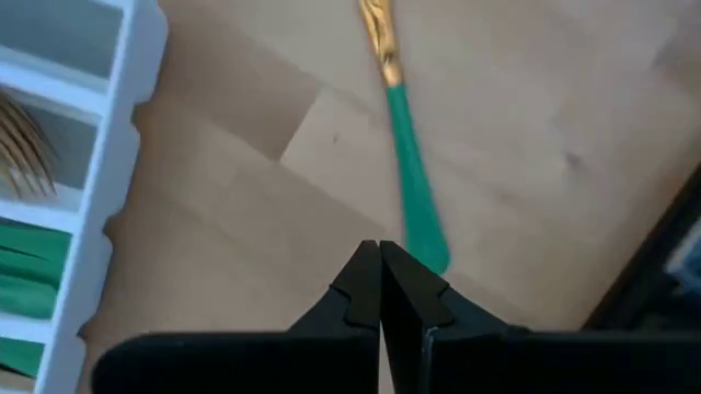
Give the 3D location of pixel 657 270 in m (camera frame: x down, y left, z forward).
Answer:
(0.037, -0.154, 0.178)

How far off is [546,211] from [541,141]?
3.7 cm

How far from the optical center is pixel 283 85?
0.618ft

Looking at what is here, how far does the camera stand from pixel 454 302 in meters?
0.067

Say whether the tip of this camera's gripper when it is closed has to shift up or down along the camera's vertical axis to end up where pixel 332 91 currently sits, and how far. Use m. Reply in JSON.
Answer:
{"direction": "up", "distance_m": 0.074}

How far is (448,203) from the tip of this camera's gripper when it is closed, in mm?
94

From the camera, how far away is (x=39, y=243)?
18.3 cm

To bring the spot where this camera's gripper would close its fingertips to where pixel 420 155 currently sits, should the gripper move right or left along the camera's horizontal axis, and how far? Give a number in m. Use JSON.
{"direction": "right", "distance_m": 0.026}

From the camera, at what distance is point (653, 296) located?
0.174 m

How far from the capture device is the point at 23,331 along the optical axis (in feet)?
0.606

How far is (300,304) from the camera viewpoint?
20.0cm

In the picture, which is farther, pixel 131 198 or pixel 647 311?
pixel 131 198

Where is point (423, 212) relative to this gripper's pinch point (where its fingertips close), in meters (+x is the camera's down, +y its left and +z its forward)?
(-0.010, -0.028, 0.084)

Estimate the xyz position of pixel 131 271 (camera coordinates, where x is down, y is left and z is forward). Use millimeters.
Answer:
(42, 123, 201)

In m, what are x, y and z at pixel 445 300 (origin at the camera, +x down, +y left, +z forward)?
(0.020, -0.018, 0.068)

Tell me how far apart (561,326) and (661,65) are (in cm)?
14.6

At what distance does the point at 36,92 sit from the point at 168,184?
0.070 meters

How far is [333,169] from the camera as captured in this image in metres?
0.192

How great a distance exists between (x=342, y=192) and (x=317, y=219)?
0.020 meters

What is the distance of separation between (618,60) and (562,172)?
0.062m

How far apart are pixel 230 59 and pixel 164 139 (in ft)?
0.182

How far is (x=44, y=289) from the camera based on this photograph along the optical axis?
0.603ft

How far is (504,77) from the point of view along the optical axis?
185mm
